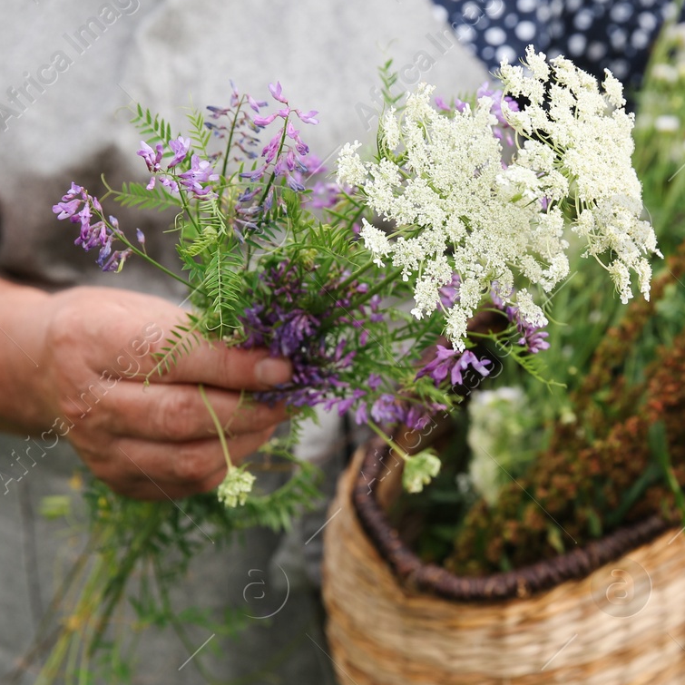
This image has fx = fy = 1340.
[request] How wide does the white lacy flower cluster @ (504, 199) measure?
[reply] The white lacy flower cluster @ (504, 199): about 9.9 centimeters.
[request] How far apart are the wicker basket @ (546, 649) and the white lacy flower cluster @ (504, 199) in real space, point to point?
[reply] Looks like 26.8 centimeters.
